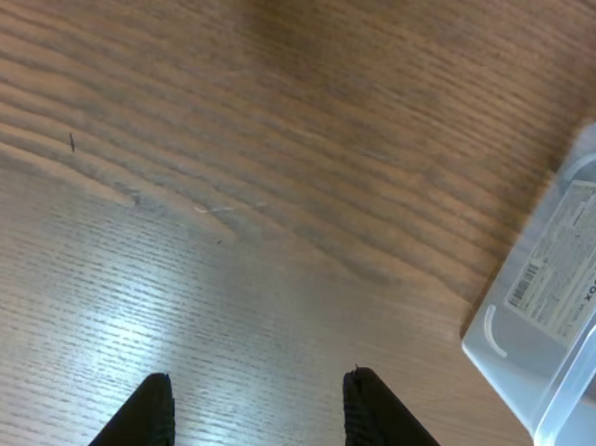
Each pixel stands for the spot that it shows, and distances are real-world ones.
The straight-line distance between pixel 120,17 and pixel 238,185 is 4 inches.
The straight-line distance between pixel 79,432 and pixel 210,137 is 8 inches.
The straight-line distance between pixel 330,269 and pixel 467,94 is 5 inches.
